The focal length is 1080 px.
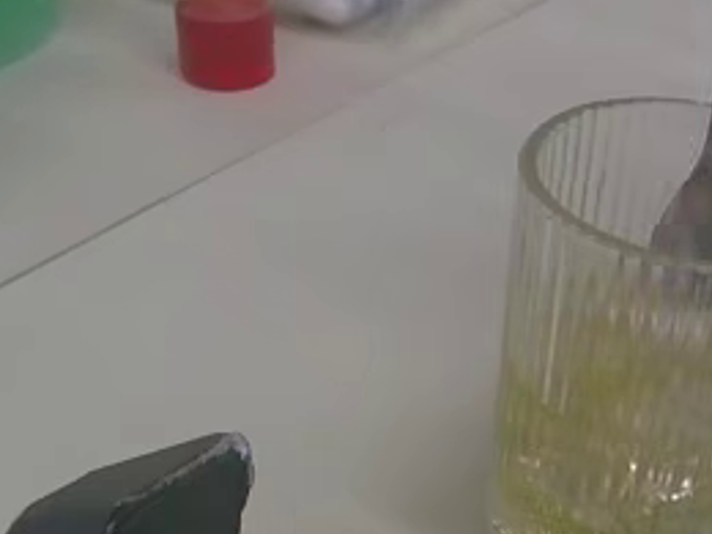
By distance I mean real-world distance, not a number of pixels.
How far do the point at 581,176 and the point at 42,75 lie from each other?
0.950 ft

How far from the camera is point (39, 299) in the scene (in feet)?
1.067

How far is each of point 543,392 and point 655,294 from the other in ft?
0.115

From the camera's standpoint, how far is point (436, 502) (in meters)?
0.249

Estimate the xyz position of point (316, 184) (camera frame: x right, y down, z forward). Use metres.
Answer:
(-0.012, -0.028, 0.379)

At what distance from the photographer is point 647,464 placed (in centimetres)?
19.9

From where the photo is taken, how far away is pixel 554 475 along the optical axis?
0.210 meters

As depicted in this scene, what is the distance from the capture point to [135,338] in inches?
12.10

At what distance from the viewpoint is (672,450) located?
19.7 centimetres

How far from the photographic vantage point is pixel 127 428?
0.276 m

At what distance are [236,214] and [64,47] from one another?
6.12 inches

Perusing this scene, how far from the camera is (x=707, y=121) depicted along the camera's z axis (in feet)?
0.730

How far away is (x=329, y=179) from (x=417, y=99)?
2.87 inches

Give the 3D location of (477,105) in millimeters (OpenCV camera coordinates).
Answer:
(50, -64, 433)

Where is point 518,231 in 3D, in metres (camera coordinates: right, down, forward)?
(0.031, -0.007, 0.199)

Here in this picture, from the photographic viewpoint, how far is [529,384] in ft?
0.681
